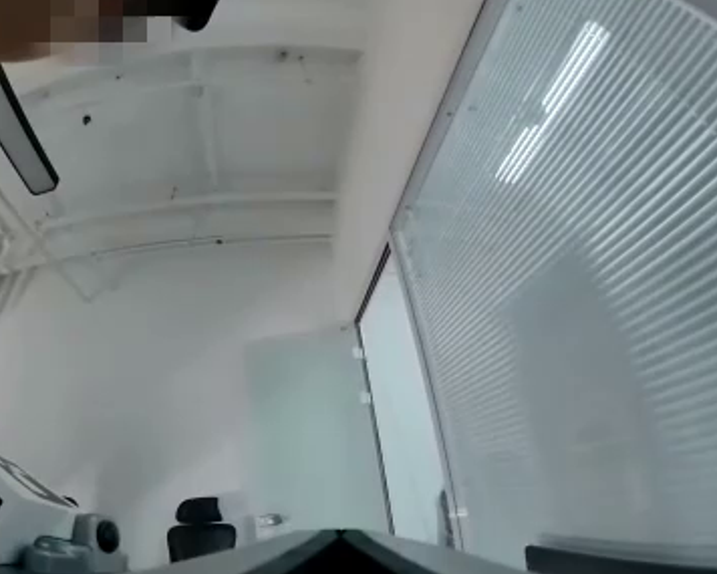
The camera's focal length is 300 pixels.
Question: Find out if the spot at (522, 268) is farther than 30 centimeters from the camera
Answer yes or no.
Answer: yes

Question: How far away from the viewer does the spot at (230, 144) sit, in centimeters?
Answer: about 230 centimeters

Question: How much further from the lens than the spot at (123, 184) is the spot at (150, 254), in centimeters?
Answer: about 41 centimeters

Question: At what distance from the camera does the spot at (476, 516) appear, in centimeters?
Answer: about 76 centimeters

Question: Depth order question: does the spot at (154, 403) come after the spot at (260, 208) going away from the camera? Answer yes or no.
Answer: no

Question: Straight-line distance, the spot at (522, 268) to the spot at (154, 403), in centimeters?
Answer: about 242 centimeters

